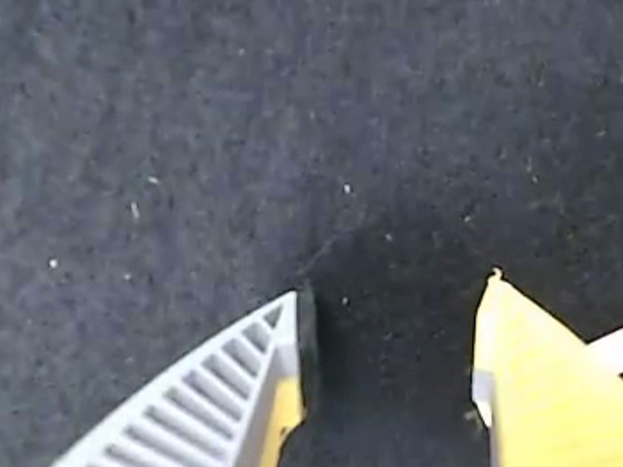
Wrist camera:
The depth of point column 597, row 279 is 12.0cm.
The depth of point column 87, row 398 is 12.7cm.
The depth of point column 70, row 194 is 12.0cm.
The depth of point column 102, row 73 is 11.5cm.
The depth of point column 583, row 86 is 11.3cm.
The depth of point column 510, row 427 is 9.2cm.
Seen from the camera, point column 435, row 322 lies at a depth of 12.3cm.
